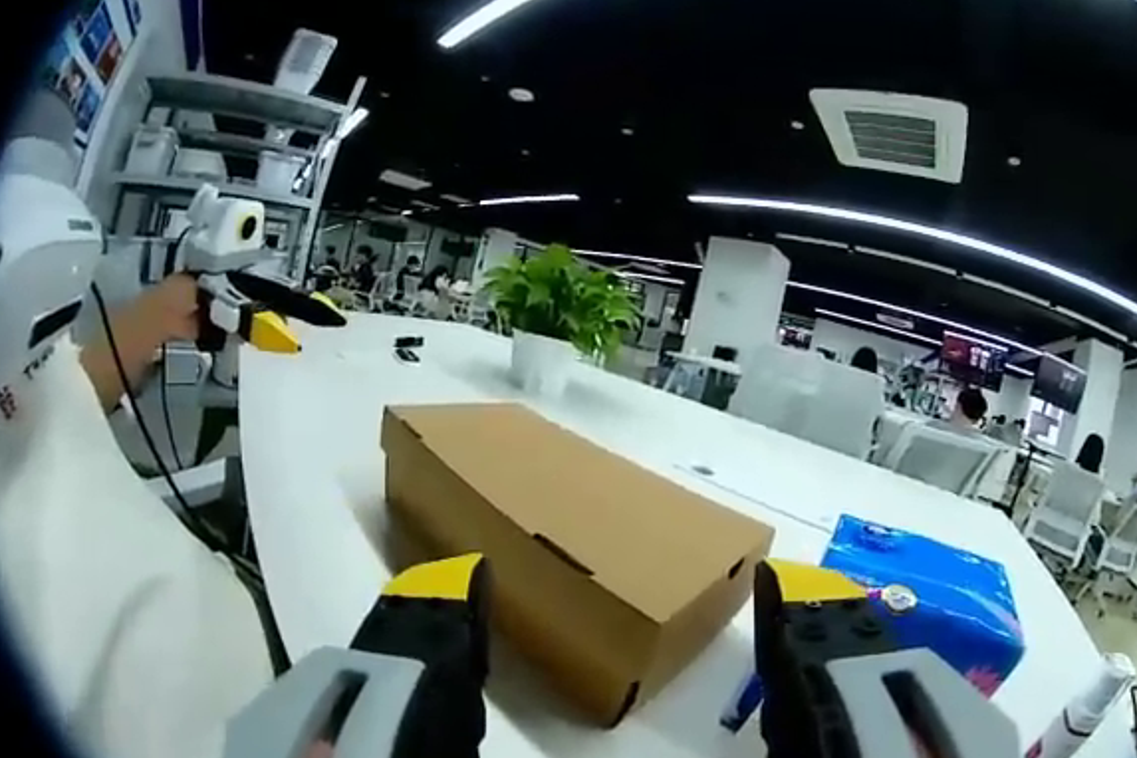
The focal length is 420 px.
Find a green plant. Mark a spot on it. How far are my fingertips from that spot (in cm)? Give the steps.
Where the fingertips would meet: at (643, 545), depth ≈ 12.8 cm
Green plant: at (550, 296), depth ≈ 85.8 cm
Forward = object depth - fingertip depth = 85.8 - 12.8 = 73.0 cm
Right of the fingertips ≈ -13.2 cm
Down from the fingertips ≈ -21.9 cm
Distance = √(forward² + right² + down²) = √(73.0² + (-13.2)² + (-21.9)²) = 77.3 cm
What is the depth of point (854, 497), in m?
0.664
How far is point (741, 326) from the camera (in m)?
4.898
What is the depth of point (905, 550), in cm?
17.9
